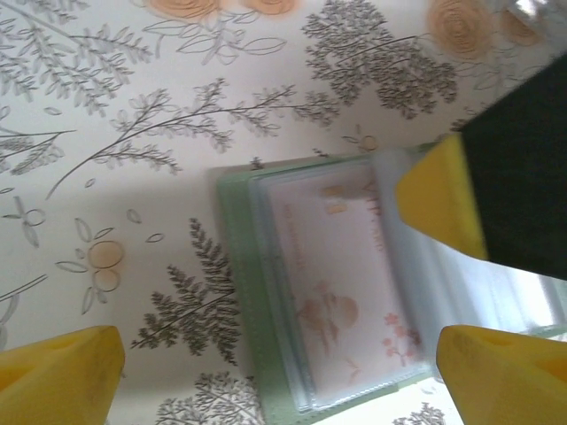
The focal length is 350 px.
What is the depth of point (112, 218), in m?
0.14
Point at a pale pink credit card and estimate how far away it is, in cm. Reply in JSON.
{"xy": [361, 341], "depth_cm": 14.1}
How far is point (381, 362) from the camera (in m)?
0.14
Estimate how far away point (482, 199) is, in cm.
8.9
